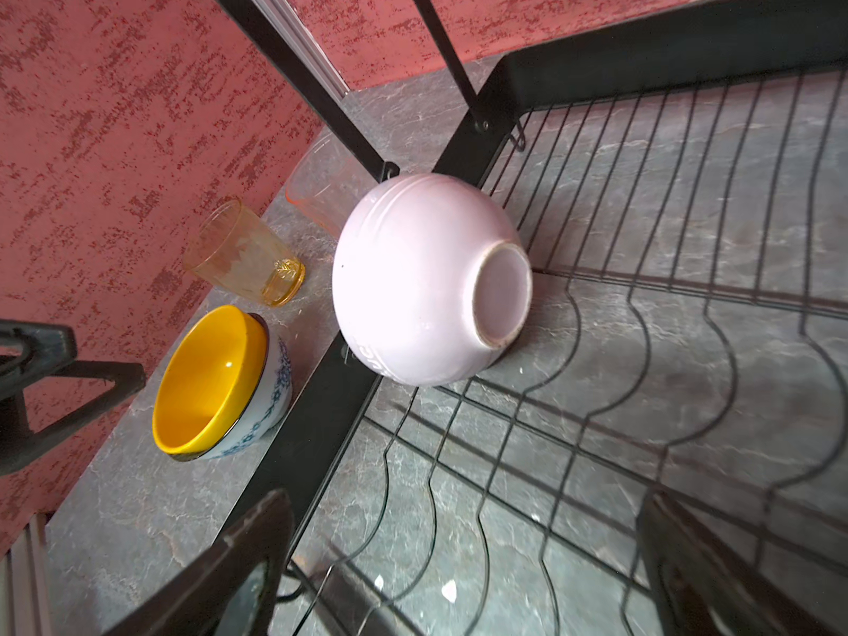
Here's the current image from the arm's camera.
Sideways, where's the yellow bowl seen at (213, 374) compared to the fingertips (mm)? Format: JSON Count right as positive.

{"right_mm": -219}

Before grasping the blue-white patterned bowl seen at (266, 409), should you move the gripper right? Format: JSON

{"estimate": false}

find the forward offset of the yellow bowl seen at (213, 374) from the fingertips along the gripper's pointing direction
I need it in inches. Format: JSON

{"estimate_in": 8.0}

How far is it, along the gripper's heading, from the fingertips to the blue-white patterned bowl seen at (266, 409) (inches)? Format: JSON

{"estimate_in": 6.0}

